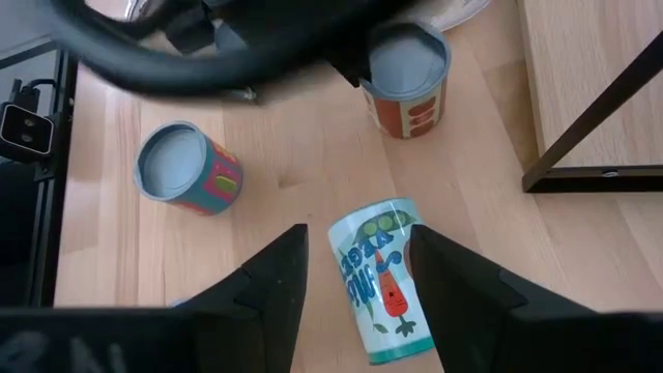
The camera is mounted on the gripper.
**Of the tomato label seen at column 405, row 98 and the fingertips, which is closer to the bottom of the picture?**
The fingertips are nearer the bottom of the picture than the tomato label seen at column 405, row 98.

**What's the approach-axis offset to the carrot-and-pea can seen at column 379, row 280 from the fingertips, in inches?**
I'd say 2.4 in.

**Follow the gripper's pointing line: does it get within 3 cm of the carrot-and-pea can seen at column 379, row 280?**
No.

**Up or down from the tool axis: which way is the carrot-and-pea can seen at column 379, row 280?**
Go down.

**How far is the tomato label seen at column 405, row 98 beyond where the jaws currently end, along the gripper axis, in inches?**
Estimated 5.0 in.

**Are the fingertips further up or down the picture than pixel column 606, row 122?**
In the picture, the fingertips appear further down.

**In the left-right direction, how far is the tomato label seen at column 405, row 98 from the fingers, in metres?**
From here, 0.037 m right.

